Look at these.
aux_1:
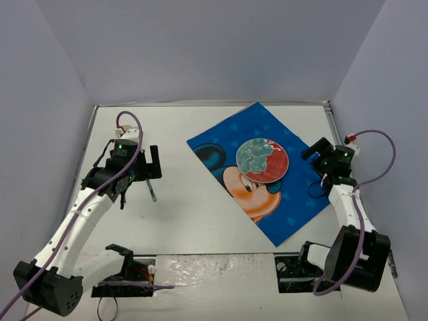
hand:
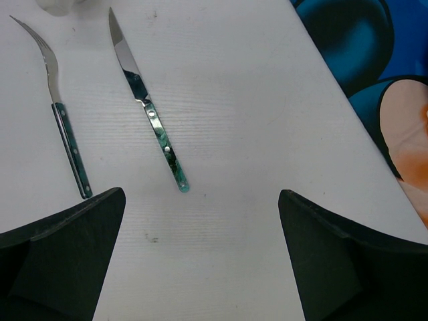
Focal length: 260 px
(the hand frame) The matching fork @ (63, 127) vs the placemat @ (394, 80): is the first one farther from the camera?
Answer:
nope
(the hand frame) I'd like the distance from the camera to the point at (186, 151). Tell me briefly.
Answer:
Somewhere near 32.4 cm.
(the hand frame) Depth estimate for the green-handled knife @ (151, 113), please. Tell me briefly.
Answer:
The camera is 31.4 cm from the green-handled knife @ (151, 113).
